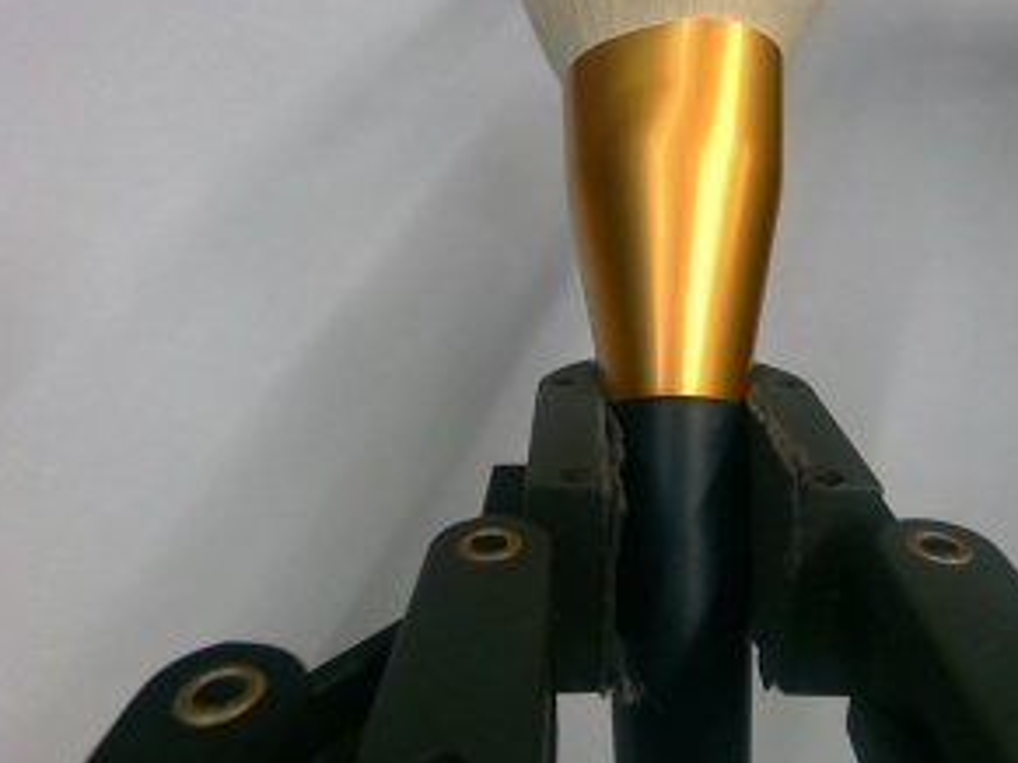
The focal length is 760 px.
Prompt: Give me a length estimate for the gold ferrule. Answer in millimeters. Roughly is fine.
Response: about 37 millimeters

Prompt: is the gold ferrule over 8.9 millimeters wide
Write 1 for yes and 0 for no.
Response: 1

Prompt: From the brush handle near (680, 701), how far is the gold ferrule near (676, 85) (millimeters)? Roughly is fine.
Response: about 62 millimeters

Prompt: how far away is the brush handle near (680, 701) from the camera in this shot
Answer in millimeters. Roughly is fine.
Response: about 77 millimeters

